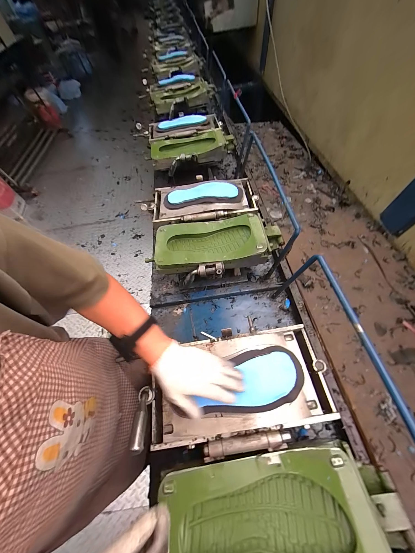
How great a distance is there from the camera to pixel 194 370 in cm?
37.0

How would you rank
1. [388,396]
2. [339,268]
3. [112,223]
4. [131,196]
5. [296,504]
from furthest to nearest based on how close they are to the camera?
[131,196] > [112,223] > [339,268] > [388,396] > [296,504]

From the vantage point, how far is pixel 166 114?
4.039 ft

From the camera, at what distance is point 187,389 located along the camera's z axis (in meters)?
0.35

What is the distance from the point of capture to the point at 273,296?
67.7 cm

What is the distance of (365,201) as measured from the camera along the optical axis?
2.993 feet

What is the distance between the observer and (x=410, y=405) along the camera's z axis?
0.51 meters

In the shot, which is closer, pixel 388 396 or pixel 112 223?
pixel 388 396

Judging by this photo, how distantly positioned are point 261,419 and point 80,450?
0.30 meters

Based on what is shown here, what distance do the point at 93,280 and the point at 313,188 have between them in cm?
115.7

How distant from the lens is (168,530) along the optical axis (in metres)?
0.27

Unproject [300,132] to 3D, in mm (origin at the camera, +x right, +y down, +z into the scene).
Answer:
(646, -1006, 1347)

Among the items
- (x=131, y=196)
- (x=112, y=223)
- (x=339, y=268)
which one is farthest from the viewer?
(x=131, y=196)

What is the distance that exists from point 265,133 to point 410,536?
6.142ft

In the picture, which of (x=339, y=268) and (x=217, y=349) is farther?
(x=339, y=268)

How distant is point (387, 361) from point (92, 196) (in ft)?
8.74

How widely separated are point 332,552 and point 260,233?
0.63m

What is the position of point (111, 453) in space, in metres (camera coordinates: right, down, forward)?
(-0.198, 0.365, 0.398)

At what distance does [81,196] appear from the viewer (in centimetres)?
218.8

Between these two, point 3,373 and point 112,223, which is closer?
point 3,373

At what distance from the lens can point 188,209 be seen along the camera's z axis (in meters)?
0.69

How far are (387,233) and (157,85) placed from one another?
65.63 inches

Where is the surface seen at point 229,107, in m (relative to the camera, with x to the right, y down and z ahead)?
(0.149, -1.160, 1.327)
